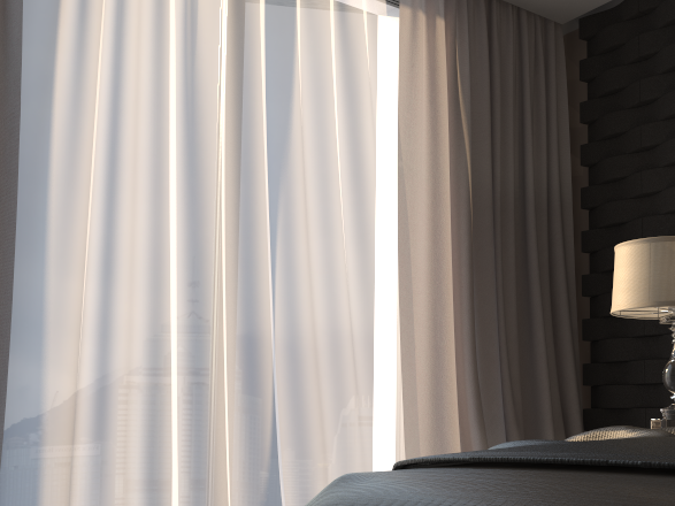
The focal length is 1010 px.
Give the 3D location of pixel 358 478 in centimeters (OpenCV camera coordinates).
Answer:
(4, 43, 191)

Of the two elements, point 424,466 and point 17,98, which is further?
point 17,98

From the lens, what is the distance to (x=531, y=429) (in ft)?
13.8

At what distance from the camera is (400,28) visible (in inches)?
163

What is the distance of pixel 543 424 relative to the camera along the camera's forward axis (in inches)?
163

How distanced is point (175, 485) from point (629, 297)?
156 cm

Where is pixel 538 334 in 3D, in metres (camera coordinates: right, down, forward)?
(0.85, 0.34, 4.23)

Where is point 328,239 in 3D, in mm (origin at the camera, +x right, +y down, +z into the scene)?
(-30, -48, 3826)

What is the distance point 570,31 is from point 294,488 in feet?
8.39

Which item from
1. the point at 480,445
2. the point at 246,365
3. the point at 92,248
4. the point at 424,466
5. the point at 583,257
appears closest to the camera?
the point at 424,466

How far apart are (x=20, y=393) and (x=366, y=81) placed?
5.64 ft

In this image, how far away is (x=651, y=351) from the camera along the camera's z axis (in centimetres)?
405

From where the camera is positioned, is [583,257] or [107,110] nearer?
[107,110]

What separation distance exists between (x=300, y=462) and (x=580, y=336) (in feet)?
5.11

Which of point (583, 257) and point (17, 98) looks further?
point (583, 257)

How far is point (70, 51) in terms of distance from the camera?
336 cm

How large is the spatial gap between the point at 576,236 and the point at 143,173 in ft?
6.88

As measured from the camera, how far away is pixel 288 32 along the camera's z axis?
150 inches

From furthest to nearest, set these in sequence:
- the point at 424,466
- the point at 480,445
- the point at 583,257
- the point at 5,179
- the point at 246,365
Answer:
the point at 583,257, the point at 480,445, the point at 246,365, the point at 5,179, the point at 424,466

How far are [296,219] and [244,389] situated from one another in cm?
64

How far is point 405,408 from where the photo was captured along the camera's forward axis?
12.9 ft

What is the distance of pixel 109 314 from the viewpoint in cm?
331

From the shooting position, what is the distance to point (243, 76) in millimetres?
3705
